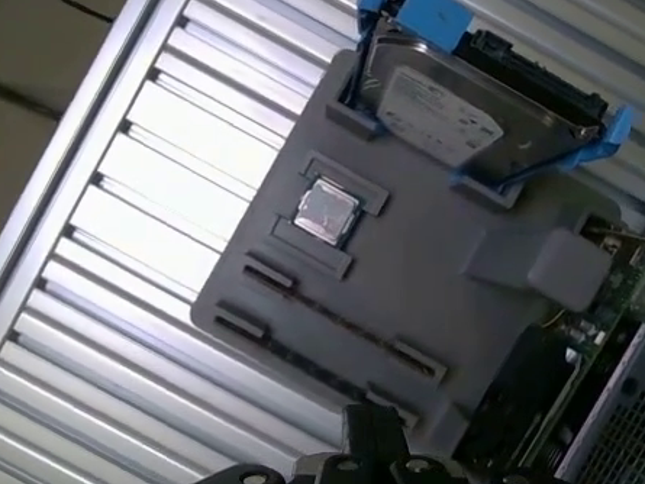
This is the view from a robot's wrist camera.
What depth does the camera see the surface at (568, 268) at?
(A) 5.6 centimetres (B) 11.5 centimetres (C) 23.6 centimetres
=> (C)
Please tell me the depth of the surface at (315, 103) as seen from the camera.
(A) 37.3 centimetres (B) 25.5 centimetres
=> (A)
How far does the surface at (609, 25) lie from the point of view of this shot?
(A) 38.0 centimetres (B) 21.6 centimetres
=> (A)
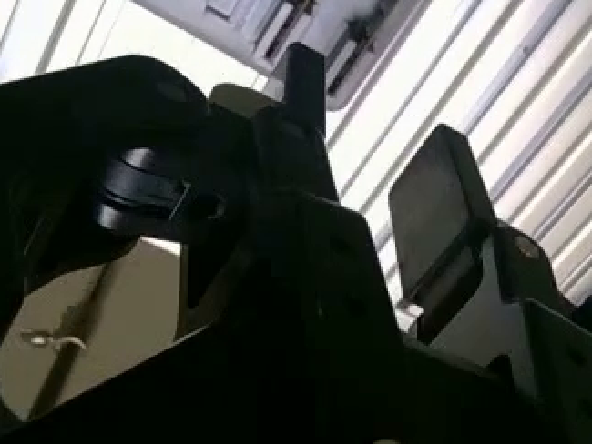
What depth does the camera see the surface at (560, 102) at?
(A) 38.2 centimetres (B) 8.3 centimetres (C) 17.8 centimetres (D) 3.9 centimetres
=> (A)
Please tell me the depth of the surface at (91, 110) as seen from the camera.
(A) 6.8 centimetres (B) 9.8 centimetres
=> (B)
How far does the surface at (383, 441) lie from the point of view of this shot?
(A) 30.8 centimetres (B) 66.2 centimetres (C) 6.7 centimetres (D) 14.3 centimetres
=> (C)
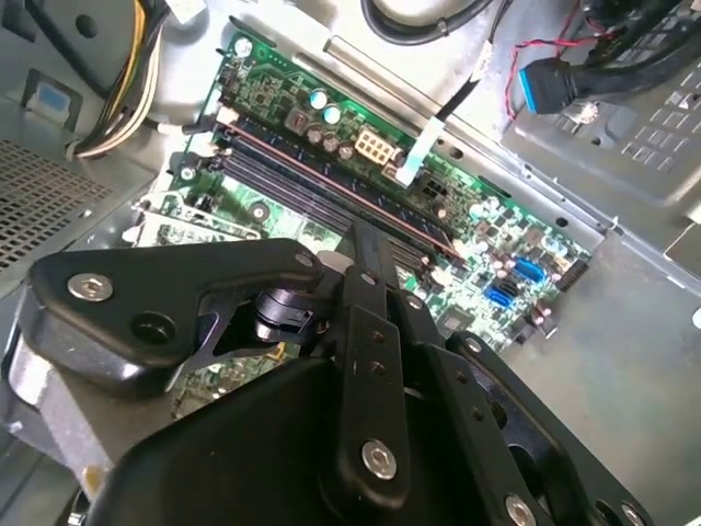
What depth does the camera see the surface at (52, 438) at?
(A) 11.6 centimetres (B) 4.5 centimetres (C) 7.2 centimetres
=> (C)
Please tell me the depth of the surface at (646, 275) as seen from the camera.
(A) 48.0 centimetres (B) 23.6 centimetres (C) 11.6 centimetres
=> (B)
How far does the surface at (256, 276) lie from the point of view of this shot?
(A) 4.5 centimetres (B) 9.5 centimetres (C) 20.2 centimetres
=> (B)
